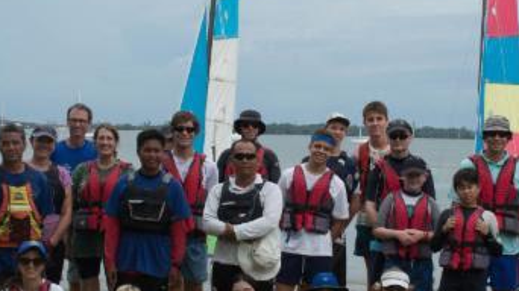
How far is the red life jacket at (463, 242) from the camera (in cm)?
612.5
